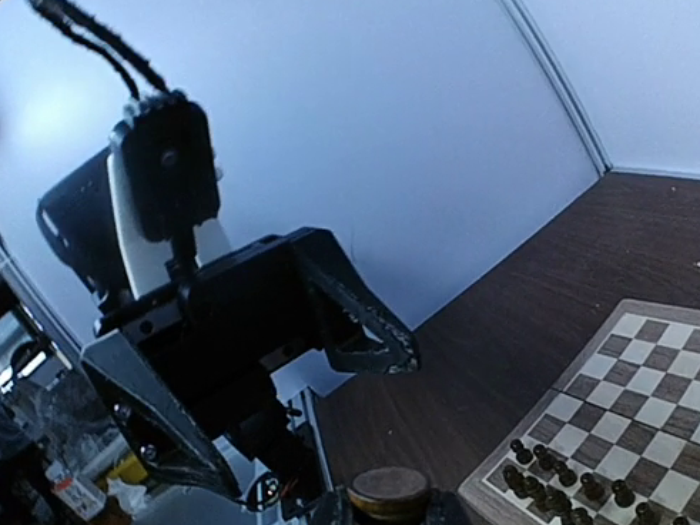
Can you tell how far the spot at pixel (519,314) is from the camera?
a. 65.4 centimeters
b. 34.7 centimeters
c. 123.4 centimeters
a.
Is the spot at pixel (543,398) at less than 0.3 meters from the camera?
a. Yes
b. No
b.
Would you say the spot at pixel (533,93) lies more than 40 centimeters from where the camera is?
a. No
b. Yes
b.
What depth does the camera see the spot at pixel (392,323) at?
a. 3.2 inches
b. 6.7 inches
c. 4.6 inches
b.
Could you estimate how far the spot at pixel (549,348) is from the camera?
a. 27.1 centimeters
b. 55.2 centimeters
b.
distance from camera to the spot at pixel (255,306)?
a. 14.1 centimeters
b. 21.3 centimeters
b.
